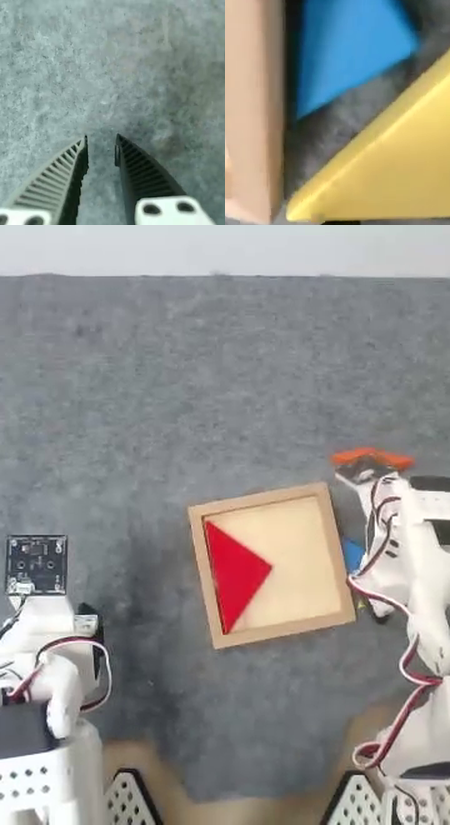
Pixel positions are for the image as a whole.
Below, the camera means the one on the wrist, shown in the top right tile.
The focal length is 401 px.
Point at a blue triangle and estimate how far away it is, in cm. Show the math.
Position in the image: (338, 26)
Edges: (300, 31), (414, 35)
Span in pixels = √((414 - 300)² + (35 - 31)²) = 114 px
Real span ≈ 2.7 cm
Distance = focal length × real span / span in pixels = 401 × 2.7 / 114 = 9.5 cm
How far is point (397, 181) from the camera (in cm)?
10.5
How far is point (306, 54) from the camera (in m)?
0.10
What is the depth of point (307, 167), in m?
0.12
